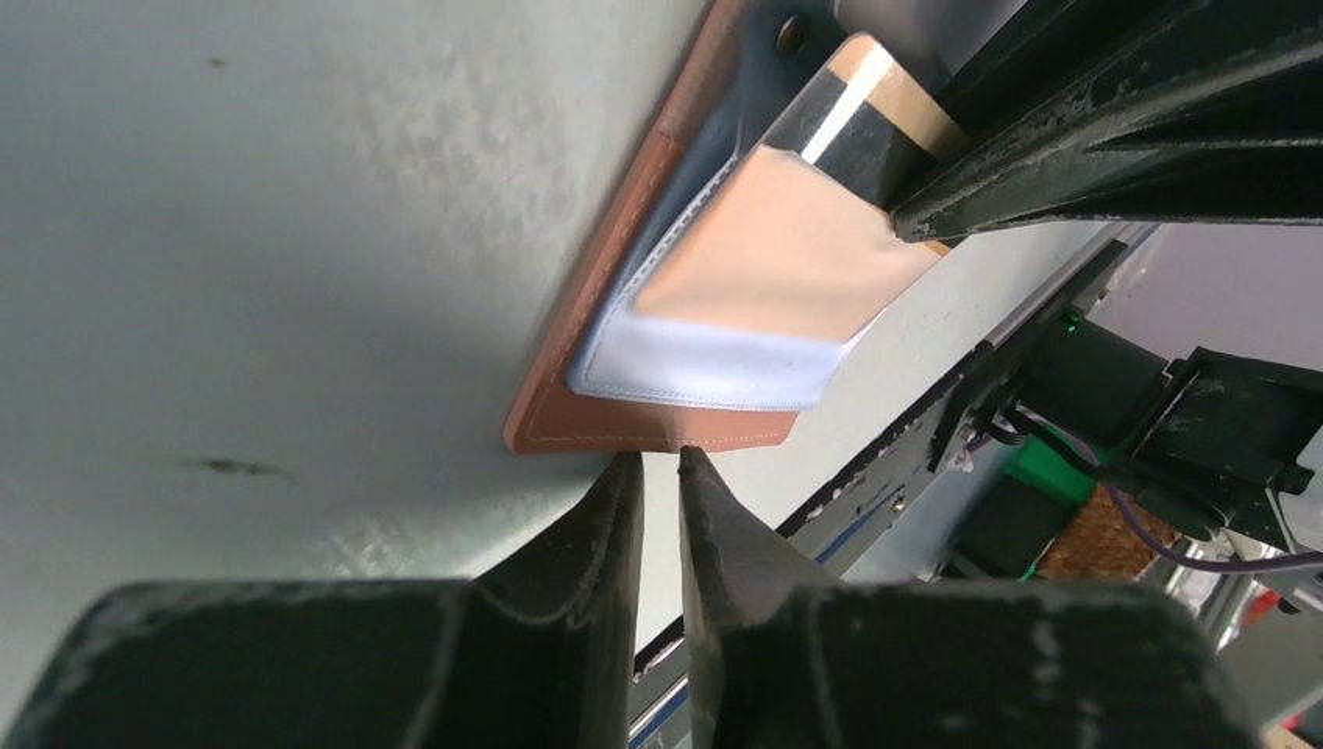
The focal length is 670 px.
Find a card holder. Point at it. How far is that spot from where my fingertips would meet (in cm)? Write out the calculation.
Where the fingertips would meet: pixel (657, 457), depth: about 14.9 cm
Card holder: pixel (751, 297), depth: about 12.8 cm
Forward = object depth - fingertip depth = 12.8 - 14.9 = -2.1 cm
Right of the fingertips: about 1.8 cm
Down from the fingertips: about -3.3 cm
Distance = sqrt(forward^2 + right^2 + down^2) = sqrt((-2.1)^2 + 1.8^2 + (-3.3)^2) = 4.3 cm
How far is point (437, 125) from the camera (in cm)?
7.6
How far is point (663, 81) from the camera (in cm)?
9.6
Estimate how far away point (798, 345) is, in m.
0.15
